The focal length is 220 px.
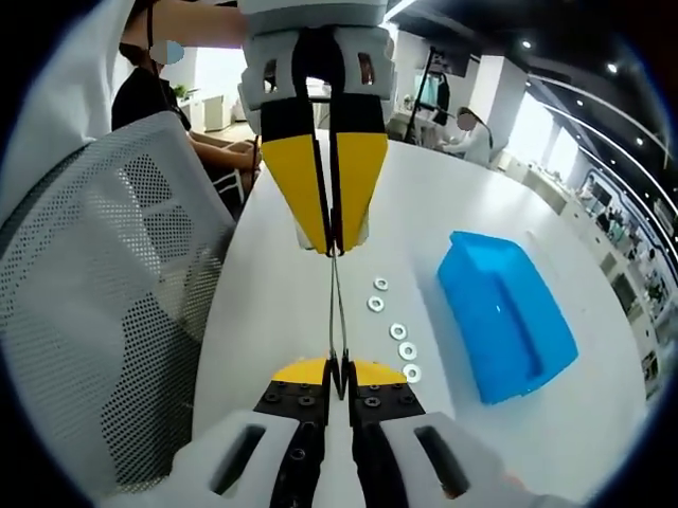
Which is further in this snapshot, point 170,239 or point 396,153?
point 396,153

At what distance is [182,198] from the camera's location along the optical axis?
17.4 cm

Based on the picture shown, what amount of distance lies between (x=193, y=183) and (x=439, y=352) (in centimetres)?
28.0

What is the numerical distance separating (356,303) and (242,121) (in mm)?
4627

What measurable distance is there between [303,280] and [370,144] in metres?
0.145

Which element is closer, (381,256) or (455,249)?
(455,249)

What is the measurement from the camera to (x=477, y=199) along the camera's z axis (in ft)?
1.416

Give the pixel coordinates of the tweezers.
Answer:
[336, 312]

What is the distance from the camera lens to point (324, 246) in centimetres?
7.9

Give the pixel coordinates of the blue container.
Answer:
(503,318)

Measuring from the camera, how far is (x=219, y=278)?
0.183 metres

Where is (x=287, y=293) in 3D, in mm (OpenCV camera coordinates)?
(-46, 29, 186)

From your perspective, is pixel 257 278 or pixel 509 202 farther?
pixel 509 202

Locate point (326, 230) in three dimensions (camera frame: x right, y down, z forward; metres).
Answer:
(-0.005, -0.010, 0.079)

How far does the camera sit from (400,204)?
33.2 centimetres

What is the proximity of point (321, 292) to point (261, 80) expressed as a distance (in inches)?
6.44

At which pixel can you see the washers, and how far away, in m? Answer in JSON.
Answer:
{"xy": [397, 331], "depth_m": 0.176}

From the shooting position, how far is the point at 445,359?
0.528ft

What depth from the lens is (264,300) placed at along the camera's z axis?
0.177 metres

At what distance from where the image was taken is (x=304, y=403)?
2.52 inches
